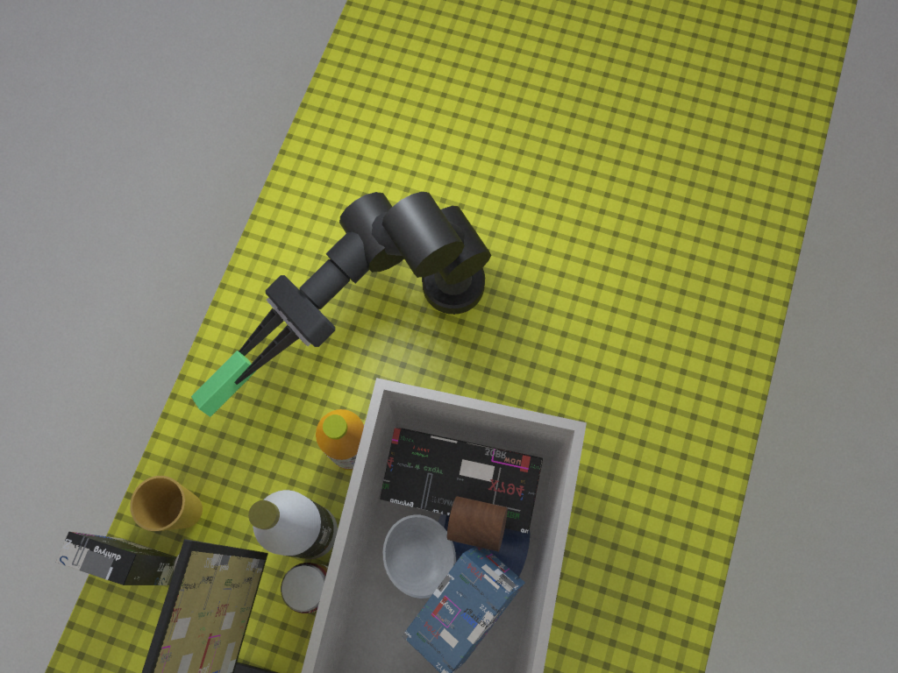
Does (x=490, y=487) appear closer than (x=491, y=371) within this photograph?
Yes

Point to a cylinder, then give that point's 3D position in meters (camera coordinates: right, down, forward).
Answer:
(477, 523), at (0.034, 0.224, 0.960)

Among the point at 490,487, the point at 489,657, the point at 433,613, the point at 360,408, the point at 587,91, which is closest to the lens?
the point at 433,613

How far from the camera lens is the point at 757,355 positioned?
1.214 meters

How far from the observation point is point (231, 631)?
0.954 meters

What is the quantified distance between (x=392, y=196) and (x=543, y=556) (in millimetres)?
615

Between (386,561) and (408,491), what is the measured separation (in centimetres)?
9.3

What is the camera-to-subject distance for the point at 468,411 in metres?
0.991

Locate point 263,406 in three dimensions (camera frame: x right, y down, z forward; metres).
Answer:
(-0.277, 0.104, 1.198)

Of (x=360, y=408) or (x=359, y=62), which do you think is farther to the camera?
(x=359, y=62)

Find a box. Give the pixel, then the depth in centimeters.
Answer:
(463, 609), 93.3 centimeters

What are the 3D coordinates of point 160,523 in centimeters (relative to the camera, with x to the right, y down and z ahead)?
(-39.5, 25.6, 109.7)

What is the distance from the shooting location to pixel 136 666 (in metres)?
1.093

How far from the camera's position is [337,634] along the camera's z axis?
40.09 inches

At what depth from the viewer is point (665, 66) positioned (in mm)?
1366

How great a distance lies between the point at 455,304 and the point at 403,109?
370 mm

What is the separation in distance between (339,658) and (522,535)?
0.304 meters

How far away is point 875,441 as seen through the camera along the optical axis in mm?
1930

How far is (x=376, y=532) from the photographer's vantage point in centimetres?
113.9
